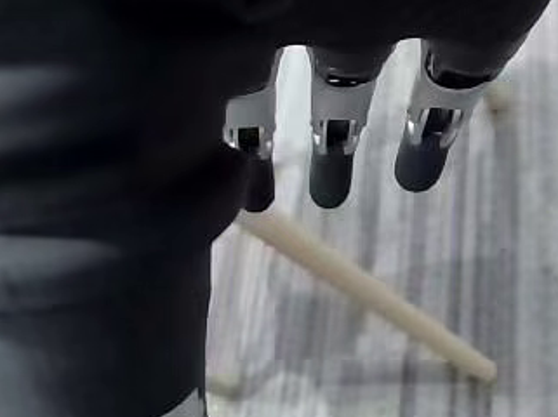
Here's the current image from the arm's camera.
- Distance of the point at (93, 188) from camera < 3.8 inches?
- yes
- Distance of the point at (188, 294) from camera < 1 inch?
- no
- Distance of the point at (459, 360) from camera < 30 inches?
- yes
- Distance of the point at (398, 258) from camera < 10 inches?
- no
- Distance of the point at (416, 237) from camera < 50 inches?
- yes
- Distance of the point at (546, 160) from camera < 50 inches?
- yes
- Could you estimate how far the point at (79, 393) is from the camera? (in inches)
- approx. 2.0 inches
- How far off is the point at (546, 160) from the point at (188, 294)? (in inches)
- approx. 24.4 inches
